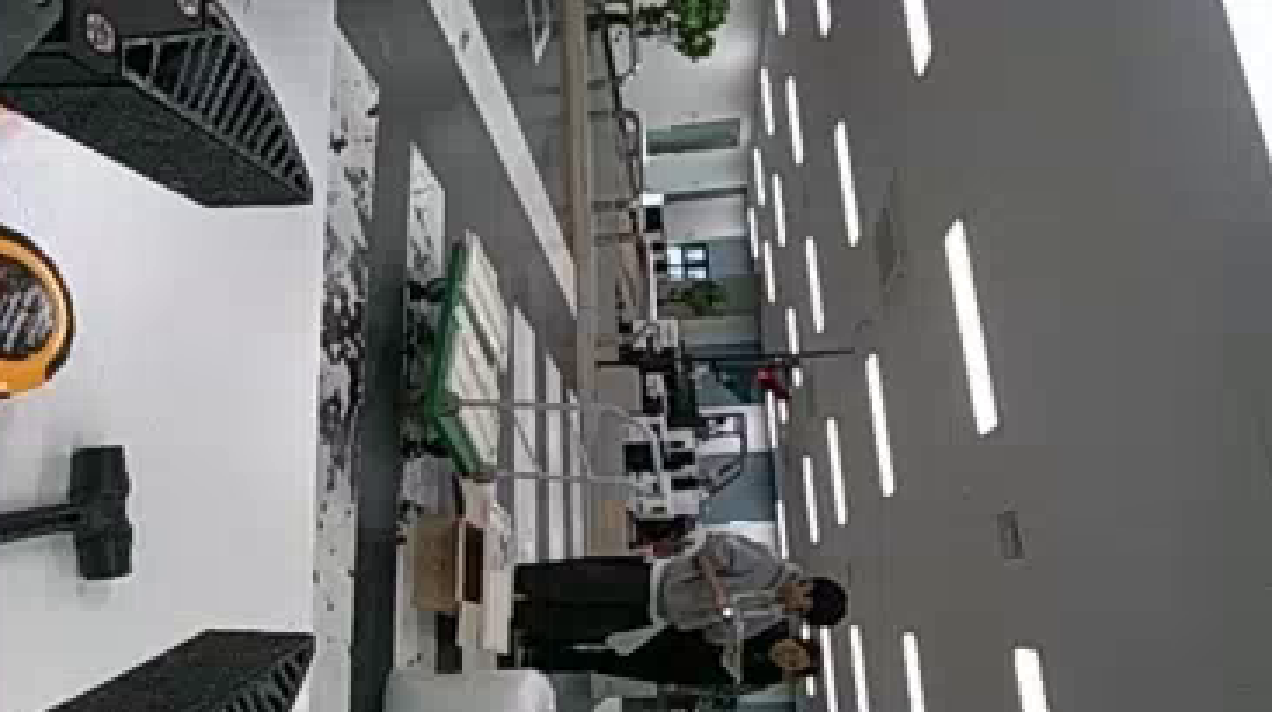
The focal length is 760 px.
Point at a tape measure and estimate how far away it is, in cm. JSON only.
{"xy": [15, 310], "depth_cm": 32.2}
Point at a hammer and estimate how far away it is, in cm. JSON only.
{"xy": [88, 515], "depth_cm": 38.5}
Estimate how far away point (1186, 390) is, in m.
2.532
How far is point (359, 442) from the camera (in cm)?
243.0
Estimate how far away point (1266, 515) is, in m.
2.211
